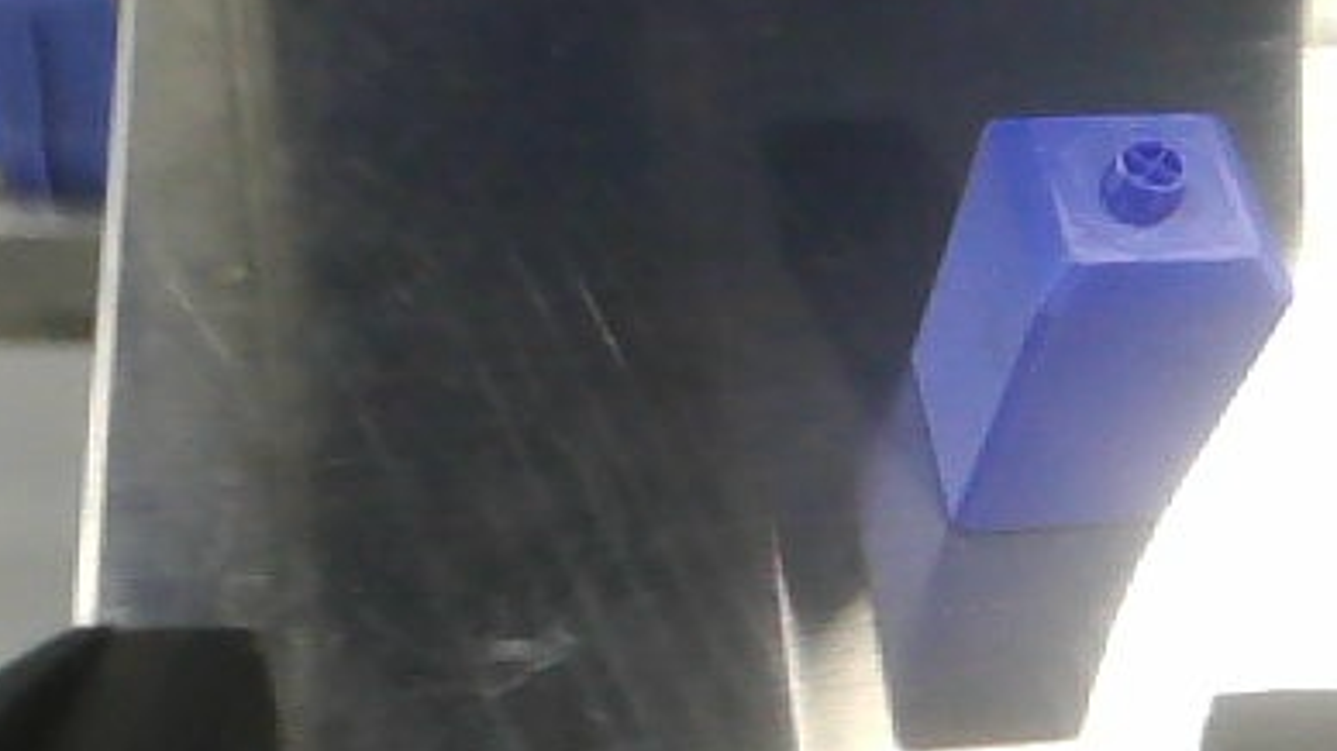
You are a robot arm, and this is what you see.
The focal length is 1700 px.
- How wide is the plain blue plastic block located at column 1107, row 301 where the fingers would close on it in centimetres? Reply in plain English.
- The plain blue plastic block located at column 1107, row 301 is approximately 6.6 centimeters in width.
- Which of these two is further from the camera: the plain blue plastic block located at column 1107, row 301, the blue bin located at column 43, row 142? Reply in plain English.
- Depth comparison of the plain blue plastic block located at column 1107, row 301 and the blue bin located at column 43, row 142: the farther is the blue bin.
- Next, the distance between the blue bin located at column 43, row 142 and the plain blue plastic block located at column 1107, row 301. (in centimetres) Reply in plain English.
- Straight-line distance, the blue bin located at column 43, row 142 to the plain blue plastic block located at column 1107, row 301: 91.1 centimeters.
